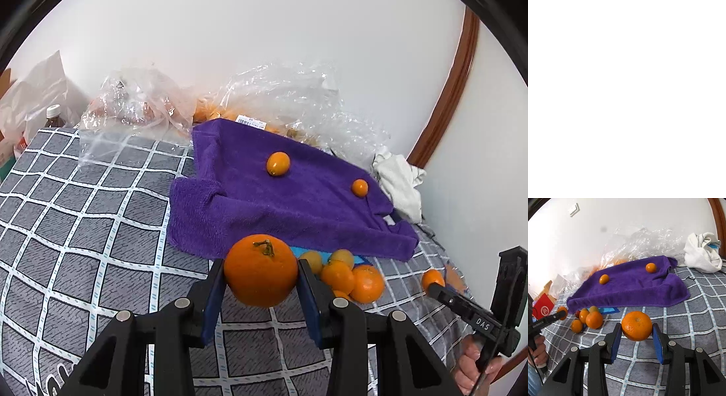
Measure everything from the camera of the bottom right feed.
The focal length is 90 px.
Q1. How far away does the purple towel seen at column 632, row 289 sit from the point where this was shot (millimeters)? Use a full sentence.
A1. The purple towel seen at column 632, row 289 has a depth from the camera of 190 millimeters.

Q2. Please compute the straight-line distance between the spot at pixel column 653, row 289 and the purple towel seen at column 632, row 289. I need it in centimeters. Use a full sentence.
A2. The 3D distance between the spot at pixel column 653, row 289 and the purple towel seen at column 632, row 289 comes to 4.4 centimeters.

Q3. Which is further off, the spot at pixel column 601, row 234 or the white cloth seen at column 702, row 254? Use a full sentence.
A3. Of the spot at pixel column 601, row 234 and the white cloth seen at column 702, row 254, the more remote from the camera is the spot at pixel column 601, row 234.

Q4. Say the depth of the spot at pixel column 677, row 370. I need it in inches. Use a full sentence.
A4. The z-distance from the camera to the spot at pixel column 677, row 370 is 1.6 inches.

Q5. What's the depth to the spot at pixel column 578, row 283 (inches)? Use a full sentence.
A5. The distance between the lens and the spot at pixel column 578, row 283 is 17.7 inches.

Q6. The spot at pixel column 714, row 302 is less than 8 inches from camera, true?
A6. yes

